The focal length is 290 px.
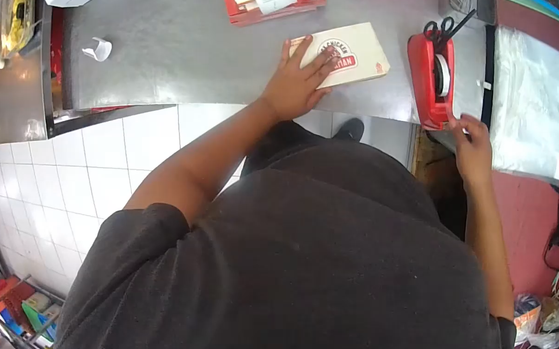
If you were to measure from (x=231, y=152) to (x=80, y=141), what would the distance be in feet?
5.66

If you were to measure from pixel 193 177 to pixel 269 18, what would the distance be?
0.38m

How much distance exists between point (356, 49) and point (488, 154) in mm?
302

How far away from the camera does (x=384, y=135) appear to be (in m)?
1.30

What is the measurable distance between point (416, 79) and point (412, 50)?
6.3cm

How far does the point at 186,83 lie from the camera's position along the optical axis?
60.1 cm

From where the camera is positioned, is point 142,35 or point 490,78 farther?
point 142,35

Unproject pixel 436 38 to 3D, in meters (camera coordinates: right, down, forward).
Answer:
(0.287, -0.248, 0.415)

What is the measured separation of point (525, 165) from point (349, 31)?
0.51m

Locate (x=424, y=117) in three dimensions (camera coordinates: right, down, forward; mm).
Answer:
(304, -121, 533)

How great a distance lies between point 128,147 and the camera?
152.8 centimetres

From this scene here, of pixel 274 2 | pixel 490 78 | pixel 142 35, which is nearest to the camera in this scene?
pixel 274 2

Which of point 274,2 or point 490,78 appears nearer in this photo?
point 274,2

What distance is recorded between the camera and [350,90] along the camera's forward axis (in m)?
0.57

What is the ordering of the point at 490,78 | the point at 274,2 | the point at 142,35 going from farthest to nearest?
the point at 142,35 > the point at 490,78 > the point at 274,2

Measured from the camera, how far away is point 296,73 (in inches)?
19.82

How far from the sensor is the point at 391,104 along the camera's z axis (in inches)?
22.12

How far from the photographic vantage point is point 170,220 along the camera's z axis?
0.722ft

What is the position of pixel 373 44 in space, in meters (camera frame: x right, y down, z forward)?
(0.180, -0.247, 0.477)

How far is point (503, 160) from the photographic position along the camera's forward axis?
49.4 cm

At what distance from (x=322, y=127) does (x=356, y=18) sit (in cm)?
77.5

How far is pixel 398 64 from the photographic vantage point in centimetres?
54.2
